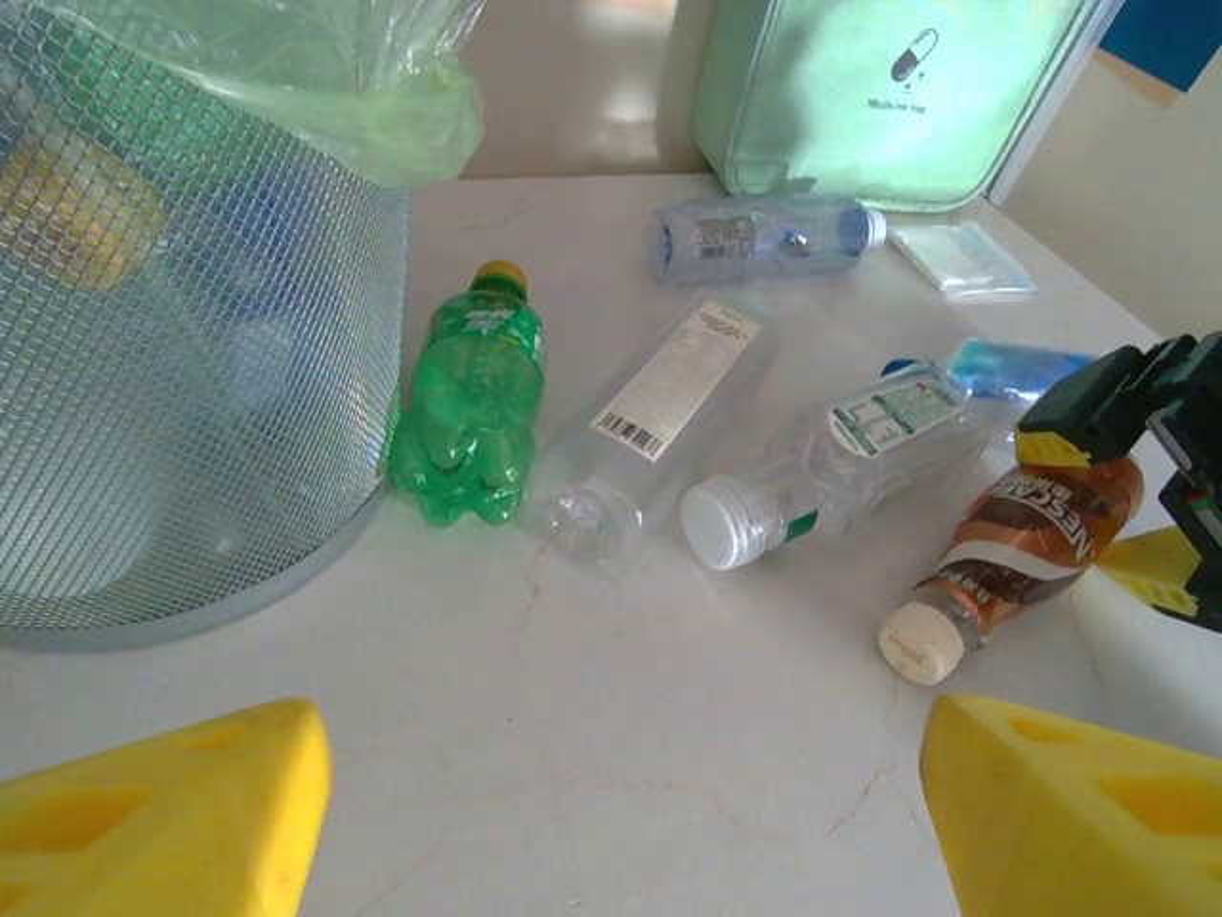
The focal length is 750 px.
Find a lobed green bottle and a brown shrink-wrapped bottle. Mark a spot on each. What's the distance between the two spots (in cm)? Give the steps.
Lobed green bottle: pixel (463, 394), depth ≈ 32.2 cm
Brown shrink-wrapped bottle: pixel (1011, 545), depth ≈ 33.0 cm
Offset in the image plane ≈ 24.9 cm
Depth offset = 33.0 - 32.2 = 0.8 cm
Total distance = sqrt(offset in the image plane^2 + depth offset^2) = sqrt(24.9^2 + 0.8^2) = 24.9 cm
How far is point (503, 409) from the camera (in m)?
0.321
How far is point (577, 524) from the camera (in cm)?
32.2
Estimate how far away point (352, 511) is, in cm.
31.2
